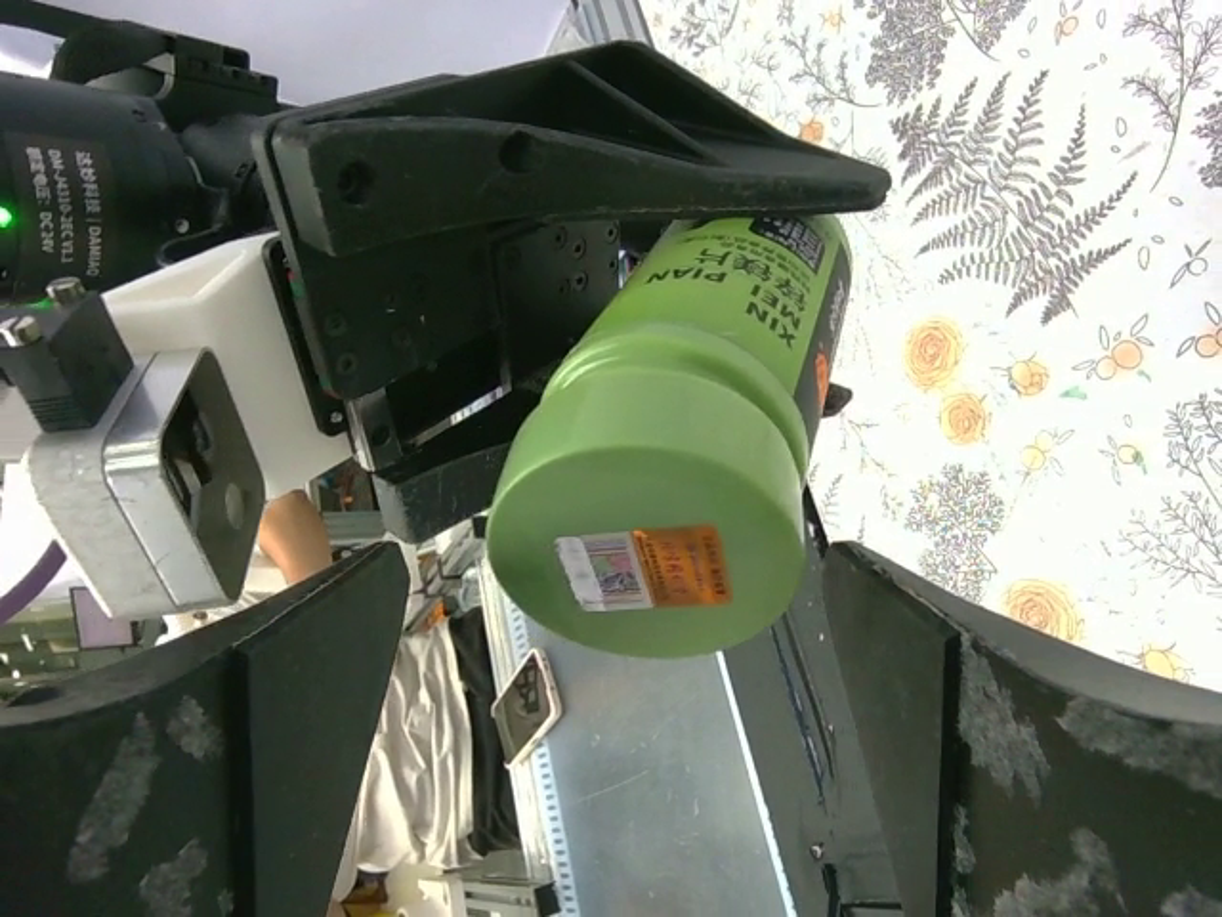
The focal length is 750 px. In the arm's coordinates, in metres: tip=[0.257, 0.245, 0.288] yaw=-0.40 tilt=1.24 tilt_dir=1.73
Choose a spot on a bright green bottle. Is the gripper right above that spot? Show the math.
Bright green bottle: at (646, 535)
Going straight down, the gripper lands at: (1197, 532)
Gap right in the picture ≈ 0.036 m, after correcting for the viewing angle (in raw pixels, the point is left of the landing spot)
Gap up in the picture ≈ 0.007 m
Picture right, in the arm's axes = (cos(yaw), sin(yaw)) = (cos(-0.40), sin(-0.40)) = (0.921, -0.389)
Picture up, in the arm's axes = (-sin(yaw), cos(yaw)) = (0.389, 0.921)
Move = gap right * picture right + gap up * picture up = 0.036 * (0.921, -0.389) + 0.007 * (0.389, 0.921) = (0.036, -0.008) m
Target = tip + move = (0.257, 0.245) + (0.036, -0.008) = (0.293, 0.237) m
Length of the move = sqrt(0.036^2 + (-0.008)^2) = 0.037 m
Lined up (within 0.02 m)? 0.037 >= 0.02, so no
